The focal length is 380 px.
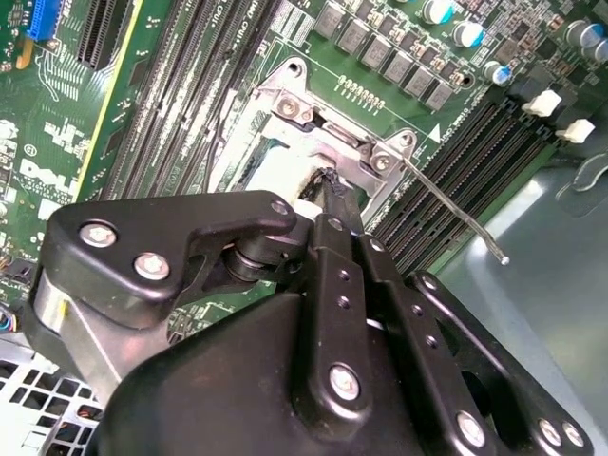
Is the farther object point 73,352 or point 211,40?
point 211,40

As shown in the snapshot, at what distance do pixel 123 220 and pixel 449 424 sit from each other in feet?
0.234

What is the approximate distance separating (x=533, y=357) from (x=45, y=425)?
275 mm

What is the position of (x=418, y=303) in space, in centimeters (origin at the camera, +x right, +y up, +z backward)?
(3.0, -2.0, -9.8)

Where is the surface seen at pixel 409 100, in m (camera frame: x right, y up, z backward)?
(0.044, 0.052, -0.156)

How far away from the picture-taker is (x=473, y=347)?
0.102 m

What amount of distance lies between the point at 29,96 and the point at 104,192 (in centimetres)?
4.7

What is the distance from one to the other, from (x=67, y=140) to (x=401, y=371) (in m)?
0.163

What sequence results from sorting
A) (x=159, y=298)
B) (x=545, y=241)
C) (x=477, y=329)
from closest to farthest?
1. (x=159, y=298)
2. (x=477, y=329)
3. (x=545, y=241)

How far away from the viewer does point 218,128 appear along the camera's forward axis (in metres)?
0.159

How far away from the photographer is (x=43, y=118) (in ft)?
0.513

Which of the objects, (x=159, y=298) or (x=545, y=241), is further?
(x=545, y=241)

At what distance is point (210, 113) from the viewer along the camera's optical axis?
15.5 cm

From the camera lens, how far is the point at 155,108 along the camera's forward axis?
152 mm

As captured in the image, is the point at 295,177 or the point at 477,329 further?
the point at 295,177

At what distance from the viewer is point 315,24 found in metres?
0.136

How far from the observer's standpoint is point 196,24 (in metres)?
0.138

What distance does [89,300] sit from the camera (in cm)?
6.7

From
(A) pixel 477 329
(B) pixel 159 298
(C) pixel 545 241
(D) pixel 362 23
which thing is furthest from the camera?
(C) pixel 545 241

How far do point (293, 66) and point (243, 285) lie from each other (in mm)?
90

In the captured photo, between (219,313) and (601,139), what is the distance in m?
0.203

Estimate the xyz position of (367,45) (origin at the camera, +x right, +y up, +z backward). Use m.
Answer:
(0.024, 0.068, -0.141)

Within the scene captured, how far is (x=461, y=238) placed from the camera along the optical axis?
19.1cm
